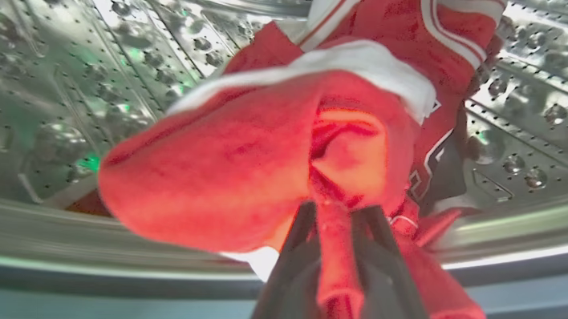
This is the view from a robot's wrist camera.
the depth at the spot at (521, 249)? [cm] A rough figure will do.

16cm

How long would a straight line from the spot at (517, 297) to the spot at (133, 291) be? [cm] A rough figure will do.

16cm

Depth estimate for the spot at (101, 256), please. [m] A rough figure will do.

0.17m

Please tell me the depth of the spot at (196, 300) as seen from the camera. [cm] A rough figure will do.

18cm

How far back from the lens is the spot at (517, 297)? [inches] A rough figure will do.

6in

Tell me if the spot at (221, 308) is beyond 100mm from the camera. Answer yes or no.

yes

